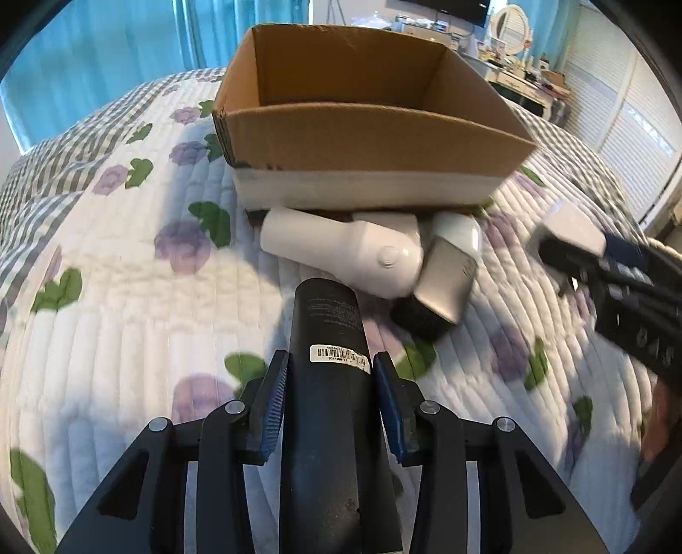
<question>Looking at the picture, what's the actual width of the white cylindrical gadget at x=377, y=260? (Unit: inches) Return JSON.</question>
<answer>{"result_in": 1.3}</answer>
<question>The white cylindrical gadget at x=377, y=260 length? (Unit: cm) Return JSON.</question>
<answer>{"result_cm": 9.8}</answer>
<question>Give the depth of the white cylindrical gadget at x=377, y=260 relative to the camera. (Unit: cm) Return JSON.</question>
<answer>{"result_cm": 14.5}</answer>
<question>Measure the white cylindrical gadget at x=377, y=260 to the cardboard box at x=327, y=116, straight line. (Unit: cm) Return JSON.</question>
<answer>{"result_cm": 8.2}</answer>
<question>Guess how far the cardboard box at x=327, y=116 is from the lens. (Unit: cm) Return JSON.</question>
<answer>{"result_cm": 10.6}</answer>
